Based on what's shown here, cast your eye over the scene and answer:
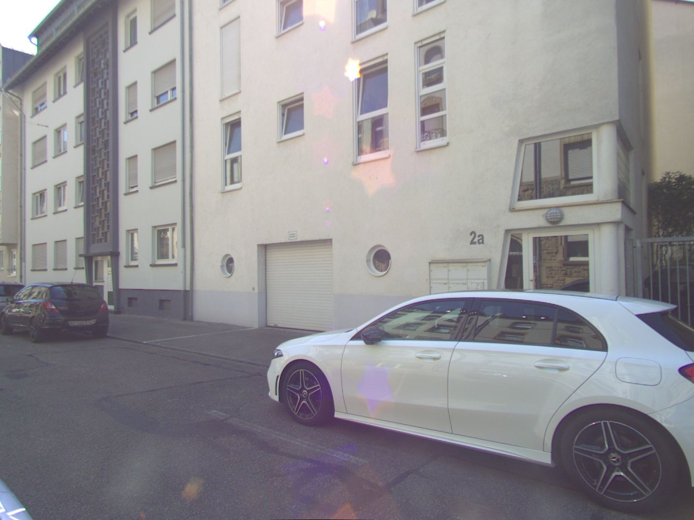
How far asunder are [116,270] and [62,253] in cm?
633

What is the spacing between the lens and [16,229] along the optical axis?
979 inches

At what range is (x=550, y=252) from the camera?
992 centimetres

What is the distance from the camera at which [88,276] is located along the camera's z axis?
18.4m

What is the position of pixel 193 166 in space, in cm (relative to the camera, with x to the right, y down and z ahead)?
(-504, -298, 1390)

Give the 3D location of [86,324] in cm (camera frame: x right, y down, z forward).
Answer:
(-662, 160, 1064)

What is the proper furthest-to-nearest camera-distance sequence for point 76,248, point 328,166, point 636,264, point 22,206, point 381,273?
point 22,206 → point 76,248 → point 328,166 → point 381,273 → point 636,264

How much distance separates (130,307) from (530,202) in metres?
14.9

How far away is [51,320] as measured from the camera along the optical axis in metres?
10.0

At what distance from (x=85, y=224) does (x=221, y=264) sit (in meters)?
9.50

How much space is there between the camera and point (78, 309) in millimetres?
10563

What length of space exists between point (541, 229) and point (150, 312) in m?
13.2

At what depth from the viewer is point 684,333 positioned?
2991 millimetres

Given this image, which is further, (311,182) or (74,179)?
(74,179)

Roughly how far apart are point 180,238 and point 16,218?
58.2ft

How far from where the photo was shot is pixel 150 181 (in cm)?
1555

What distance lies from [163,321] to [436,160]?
10.5 metres

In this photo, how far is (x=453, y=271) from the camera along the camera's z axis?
27.4 ft

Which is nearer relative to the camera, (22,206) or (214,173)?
(214,173)

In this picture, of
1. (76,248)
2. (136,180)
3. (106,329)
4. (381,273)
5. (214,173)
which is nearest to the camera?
(381,273)

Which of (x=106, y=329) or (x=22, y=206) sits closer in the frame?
(x=106, y=329)

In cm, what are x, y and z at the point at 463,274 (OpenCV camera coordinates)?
(217, 27, 822)

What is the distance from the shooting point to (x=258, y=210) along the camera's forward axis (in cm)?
1190
